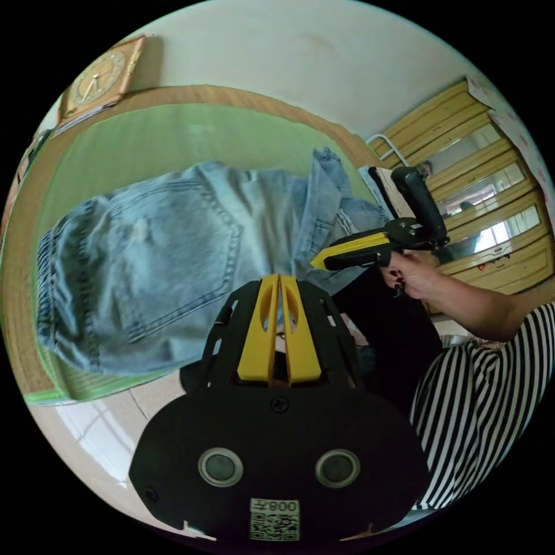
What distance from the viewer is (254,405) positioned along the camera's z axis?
0.153 feet

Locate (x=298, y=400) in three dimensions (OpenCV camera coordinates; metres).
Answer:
(0.006, 0.041, 0.048)

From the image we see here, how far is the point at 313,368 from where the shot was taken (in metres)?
0.064

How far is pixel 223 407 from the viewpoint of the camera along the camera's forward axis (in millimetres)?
45

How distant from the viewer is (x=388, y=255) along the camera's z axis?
13.9cm

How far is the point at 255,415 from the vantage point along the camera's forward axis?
4.4cm

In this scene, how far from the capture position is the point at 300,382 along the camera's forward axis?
0.062m

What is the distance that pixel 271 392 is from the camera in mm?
51

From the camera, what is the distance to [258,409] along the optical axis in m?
0.046

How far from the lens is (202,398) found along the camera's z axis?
0.047 m

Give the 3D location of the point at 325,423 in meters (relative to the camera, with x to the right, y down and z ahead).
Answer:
(0.015, 0.047, 0.041)

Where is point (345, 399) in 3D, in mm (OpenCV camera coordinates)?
(24, 42, 47)
